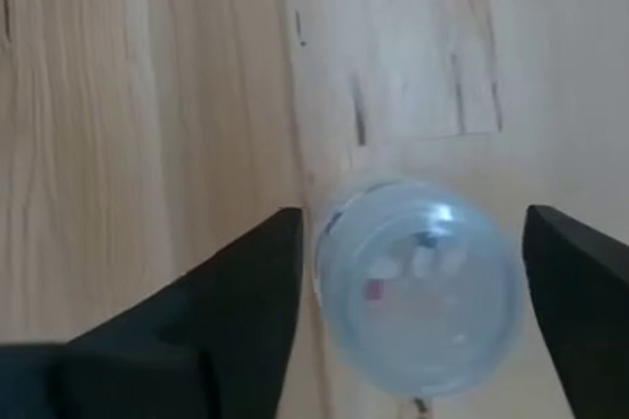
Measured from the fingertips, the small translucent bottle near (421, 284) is 2.3 cm away.
